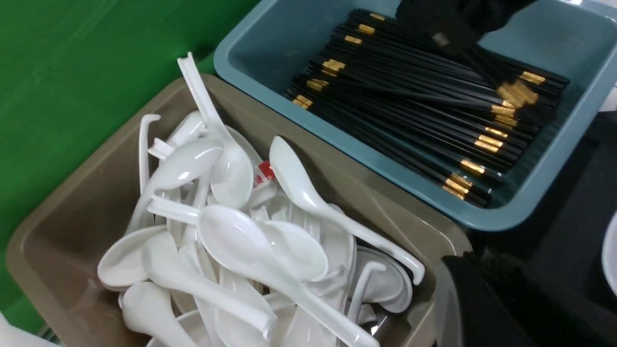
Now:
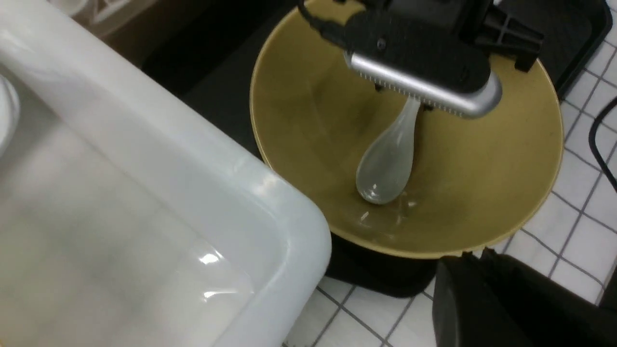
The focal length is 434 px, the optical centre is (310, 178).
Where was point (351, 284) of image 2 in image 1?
out of view
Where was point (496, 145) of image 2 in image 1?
out of view
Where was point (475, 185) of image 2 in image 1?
out of view
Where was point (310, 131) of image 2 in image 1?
out of view
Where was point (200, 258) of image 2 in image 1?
out of view
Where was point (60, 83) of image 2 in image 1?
out of view
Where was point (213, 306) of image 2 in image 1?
out of view
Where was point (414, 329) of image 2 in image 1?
out of view
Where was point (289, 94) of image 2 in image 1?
out of view
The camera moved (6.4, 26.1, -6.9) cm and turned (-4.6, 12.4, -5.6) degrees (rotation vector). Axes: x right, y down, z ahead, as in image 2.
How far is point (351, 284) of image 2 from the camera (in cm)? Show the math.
Same point in image 1: out of view, so can't triangulate
Depth ~ 34.2 cm
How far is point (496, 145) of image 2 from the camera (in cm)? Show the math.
Same point in image 1: out of view, so can't triangulate
Depth ~ 33.4 cm
